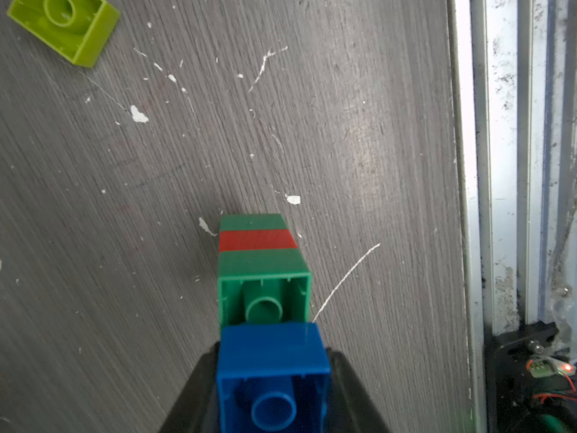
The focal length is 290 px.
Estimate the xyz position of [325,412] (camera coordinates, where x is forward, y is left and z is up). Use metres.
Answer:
(0.077, -0.009, -0.047)

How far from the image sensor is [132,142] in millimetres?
166

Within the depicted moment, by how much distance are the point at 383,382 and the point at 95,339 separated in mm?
234

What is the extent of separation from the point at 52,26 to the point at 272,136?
0.397 feet

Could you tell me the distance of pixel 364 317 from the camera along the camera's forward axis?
0.239 m

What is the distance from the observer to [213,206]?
0.613ft

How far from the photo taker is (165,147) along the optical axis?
0.170m

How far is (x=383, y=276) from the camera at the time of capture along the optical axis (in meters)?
0.229

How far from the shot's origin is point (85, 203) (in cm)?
17.1

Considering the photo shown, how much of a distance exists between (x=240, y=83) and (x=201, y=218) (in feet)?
0.269

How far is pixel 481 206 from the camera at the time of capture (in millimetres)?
225

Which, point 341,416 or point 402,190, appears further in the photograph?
point 402,190

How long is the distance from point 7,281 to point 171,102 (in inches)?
6.04

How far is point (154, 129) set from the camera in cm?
16.6

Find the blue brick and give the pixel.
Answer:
[271,388]

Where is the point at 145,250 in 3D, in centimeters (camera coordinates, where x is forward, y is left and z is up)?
(18.7, 9.5, -2.0)

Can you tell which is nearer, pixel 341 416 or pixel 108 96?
pixel 341 416

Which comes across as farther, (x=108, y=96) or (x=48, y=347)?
(x=48, y=347)
